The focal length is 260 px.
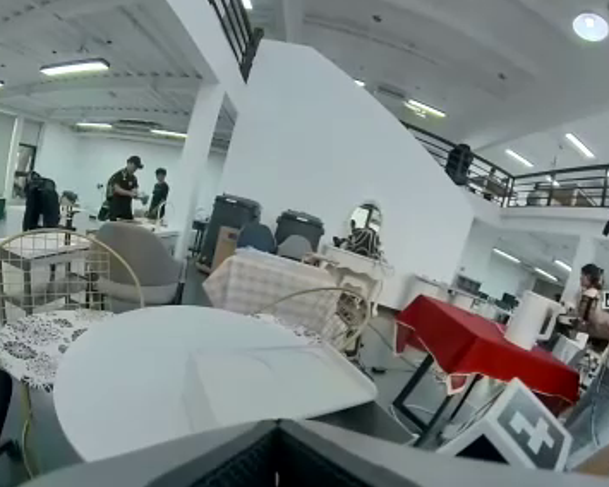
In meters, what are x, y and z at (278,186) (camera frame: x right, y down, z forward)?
(-0.367, -0.848, 3.814)

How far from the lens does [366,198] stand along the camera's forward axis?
12.725ft

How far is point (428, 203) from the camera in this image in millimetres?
3937

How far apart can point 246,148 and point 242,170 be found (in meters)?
0.341

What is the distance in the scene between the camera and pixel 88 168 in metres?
4.991

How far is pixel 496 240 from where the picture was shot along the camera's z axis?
20.320 ft

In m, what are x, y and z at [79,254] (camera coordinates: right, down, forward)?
(-1.511, 0.012, 1.395)

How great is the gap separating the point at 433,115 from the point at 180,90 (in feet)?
22.167

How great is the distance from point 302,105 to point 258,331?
3.901 meters

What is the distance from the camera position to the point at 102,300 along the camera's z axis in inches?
40.58

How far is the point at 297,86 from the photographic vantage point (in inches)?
147.09

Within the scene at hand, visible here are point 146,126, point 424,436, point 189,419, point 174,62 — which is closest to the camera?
point 189,419

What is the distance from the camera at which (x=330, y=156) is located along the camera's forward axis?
12.518 ft

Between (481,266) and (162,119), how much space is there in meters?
8.179

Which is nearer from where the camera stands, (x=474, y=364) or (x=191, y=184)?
(x=474, y=364)

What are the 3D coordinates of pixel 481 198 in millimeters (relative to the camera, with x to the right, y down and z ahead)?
(3847, -1107, 5265)

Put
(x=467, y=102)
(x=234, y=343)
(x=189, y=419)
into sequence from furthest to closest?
(x=467, y=102), (x=234, y=343), (x=189, y=419)

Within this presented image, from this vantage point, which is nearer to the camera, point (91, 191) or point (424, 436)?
point (424, 436)

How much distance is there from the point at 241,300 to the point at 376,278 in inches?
102.77

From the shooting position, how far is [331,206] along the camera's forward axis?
386.3 cm

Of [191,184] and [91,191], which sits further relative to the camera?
[91,191]

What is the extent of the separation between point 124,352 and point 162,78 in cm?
438.8

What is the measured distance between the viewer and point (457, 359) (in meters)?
0.871
